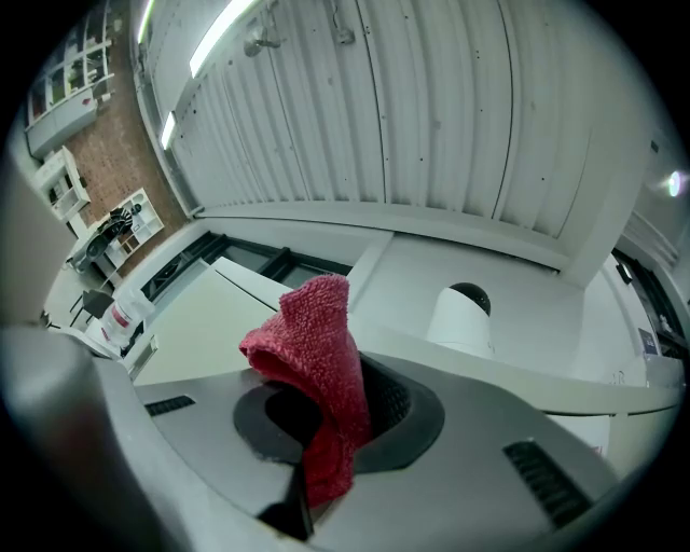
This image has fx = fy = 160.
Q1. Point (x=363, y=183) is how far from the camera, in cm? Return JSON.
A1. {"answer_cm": 110.5}

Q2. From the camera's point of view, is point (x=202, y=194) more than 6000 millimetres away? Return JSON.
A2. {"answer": false}

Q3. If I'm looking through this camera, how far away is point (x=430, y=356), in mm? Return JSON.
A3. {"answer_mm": 102}

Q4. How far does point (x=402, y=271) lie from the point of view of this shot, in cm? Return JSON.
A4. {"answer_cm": 79.3}

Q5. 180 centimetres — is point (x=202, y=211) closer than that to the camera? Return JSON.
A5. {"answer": false}

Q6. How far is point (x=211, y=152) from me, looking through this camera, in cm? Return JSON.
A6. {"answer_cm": 161.7}

